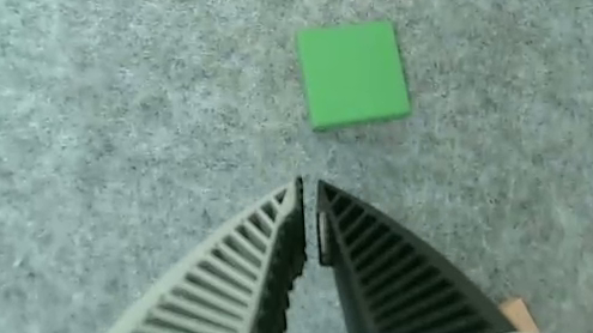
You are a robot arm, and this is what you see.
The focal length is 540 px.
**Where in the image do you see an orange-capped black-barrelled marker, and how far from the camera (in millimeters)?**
orange-capped black-barrelled marker not visible

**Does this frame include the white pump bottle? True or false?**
false

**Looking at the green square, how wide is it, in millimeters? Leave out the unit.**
33

